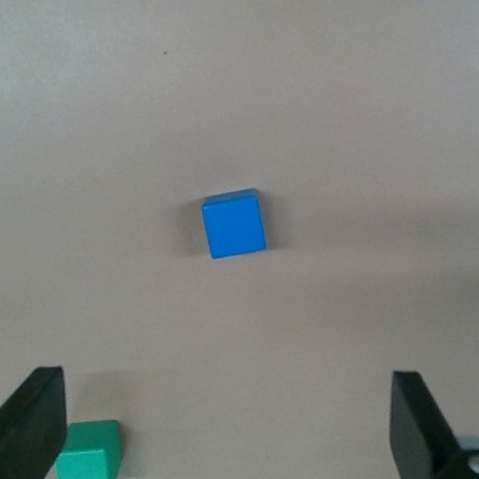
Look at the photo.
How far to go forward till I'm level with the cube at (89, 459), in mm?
330 millimetres
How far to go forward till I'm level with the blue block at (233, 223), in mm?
328 millimetres
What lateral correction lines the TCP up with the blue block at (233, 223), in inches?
0.7 inches to the left
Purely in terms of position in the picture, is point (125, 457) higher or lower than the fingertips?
Lower
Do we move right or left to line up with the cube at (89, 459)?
Left
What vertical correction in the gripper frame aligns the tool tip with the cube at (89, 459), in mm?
240 millimetres down
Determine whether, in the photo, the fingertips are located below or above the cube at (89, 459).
Above
